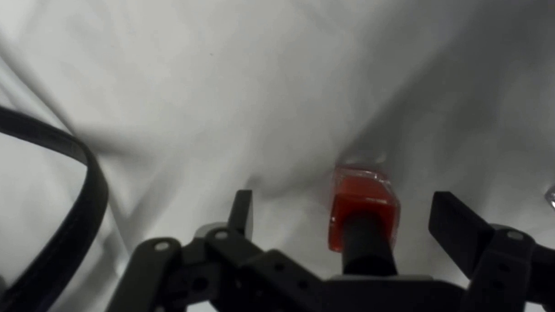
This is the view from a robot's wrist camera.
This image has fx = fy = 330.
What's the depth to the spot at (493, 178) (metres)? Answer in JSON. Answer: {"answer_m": 0.170}
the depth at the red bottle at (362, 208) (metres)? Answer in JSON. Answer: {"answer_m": 0.147}
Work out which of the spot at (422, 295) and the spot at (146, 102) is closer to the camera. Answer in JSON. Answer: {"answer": "spot at (422, 295)"}
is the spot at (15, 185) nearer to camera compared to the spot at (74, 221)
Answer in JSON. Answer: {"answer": false}
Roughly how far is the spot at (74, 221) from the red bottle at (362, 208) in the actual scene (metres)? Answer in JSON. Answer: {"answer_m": 0.121}
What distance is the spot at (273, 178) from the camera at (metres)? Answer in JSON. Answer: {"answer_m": 0.180}
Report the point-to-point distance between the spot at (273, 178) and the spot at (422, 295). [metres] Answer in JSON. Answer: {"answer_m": 0.103}
